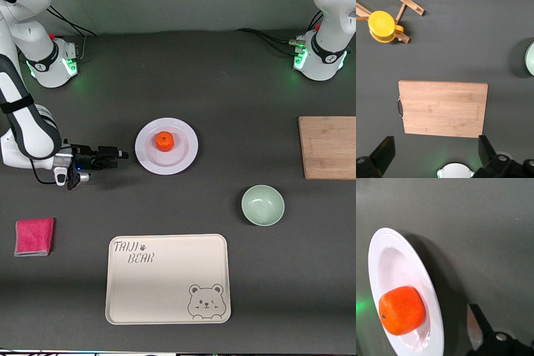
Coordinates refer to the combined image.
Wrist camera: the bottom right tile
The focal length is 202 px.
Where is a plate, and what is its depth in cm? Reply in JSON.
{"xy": [398, 262], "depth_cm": 32.9}
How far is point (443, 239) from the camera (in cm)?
24.5
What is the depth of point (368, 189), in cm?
41.6
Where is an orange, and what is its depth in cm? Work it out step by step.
Position in the image: (401, 310)
Opposite edges: (392, 290), (411, 331)
Size in the image = √((411 - 392)² + (331 - 290)²) = 45 px
True size ≈ 6.3 cm
Depth = focal length · true size / size in the image = 202 · 6.3 / 45 = 28.3 cm
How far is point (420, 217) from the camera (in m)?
0.277
